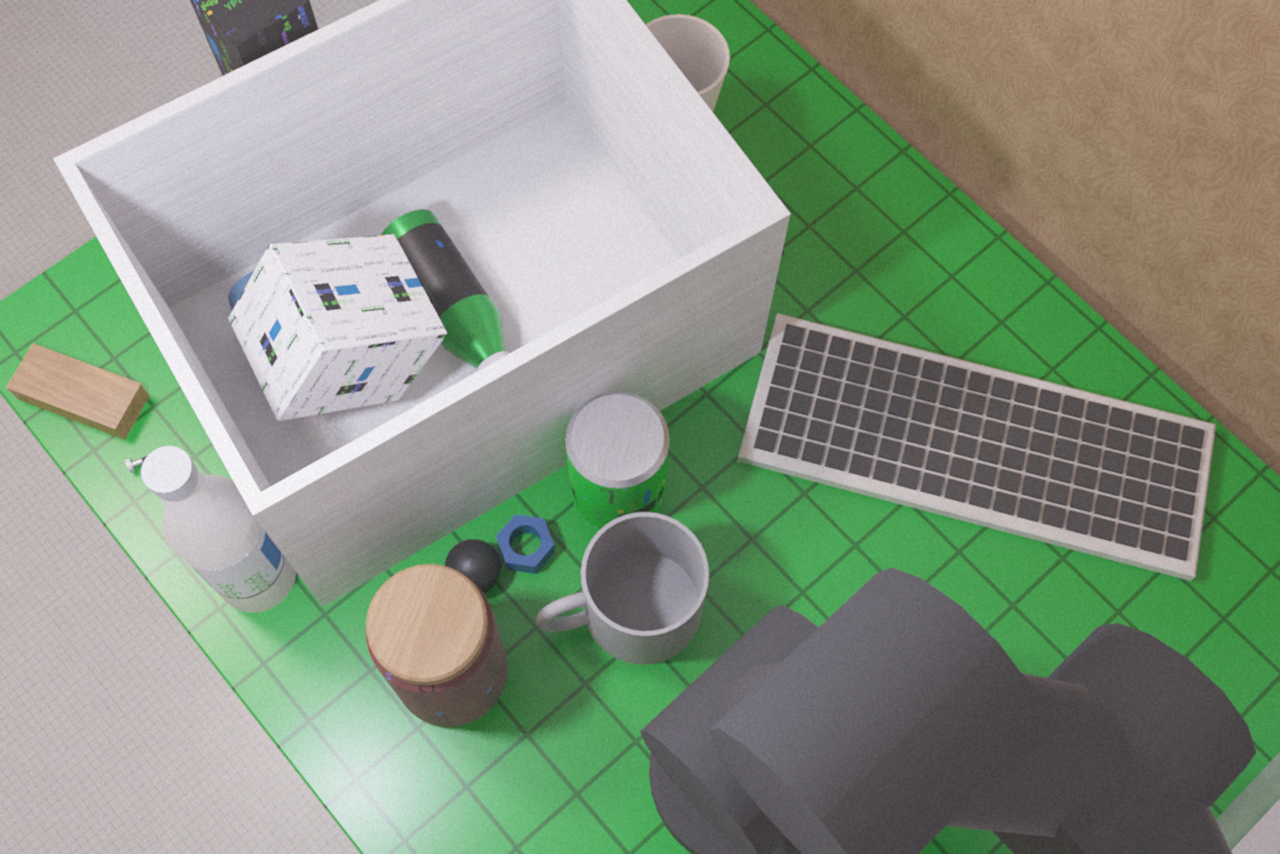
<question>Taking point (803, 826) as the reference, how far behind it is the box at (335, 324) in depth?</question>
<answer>12.6 in.</answer>
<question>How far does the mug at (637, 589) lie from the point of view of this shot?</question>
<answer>42.3 in.</answer>
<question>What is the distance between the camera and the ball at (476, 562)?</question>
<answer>41.0 in.</answer>
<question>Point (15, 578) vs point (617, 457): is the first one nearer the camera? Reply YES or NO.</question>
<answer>NO.</answer>
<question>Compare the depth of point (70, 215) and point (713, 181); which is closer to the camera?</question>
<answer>Point (713, 181).</answer>
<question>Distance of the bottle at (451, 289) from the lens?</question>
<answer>43.7 in.</answer>
